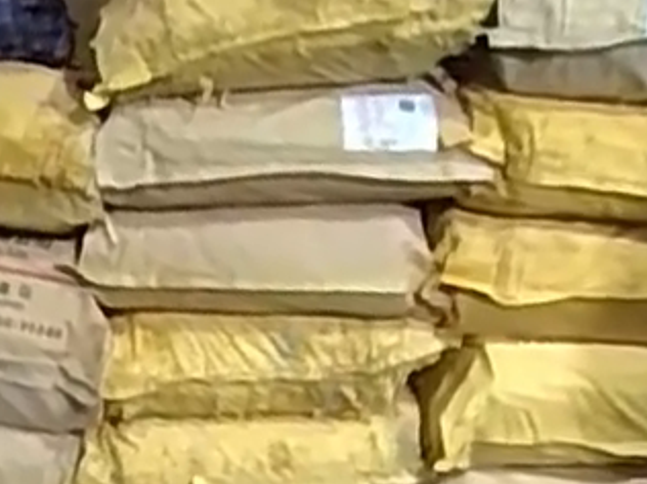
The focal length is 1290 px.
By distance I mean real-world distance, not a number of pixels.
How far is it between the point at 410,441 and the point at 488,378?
0.372ft

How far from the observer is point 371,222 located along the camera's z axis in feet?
4.736

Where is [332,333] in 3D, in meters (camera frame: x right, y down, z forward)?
(0.010, 0.104, 1.467)

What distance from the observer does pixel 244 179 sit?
54.80 inches

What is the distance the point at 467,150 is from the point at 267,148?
222 millimetres

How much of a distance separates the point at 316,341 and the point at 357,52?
1.094 feet

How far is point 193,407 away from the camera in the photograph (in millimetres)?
1475

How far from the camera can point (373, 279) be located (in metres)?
1.433

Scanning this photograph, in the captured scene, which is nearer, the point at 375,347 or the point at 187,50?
the point at 187,50

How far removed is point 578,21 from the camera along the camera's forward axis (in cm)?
135.9

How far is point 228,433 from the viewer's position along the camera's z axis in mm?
1461

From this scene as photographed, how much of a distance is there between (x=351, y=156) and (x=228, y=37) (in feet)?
0.632

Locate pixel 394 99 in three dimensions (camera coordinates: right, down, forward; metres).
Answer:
(0.074, -0.150, 1.392)

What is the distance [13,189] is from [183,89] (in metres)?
0.211

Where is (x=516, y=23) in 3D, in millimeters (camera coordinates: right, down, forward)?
(196, -221, 1355)

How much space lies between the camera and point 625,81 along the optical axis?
1.419m

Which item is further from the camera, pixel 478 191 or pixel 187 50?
pixel 478 191

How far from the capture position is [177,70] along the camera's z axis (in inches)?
51.99

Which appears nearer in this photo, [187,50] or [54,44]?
[187,50]

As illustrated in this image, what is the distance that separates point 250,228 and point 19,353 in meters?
0.296

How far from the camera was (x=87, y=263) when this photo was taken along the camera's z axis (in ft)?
4.630
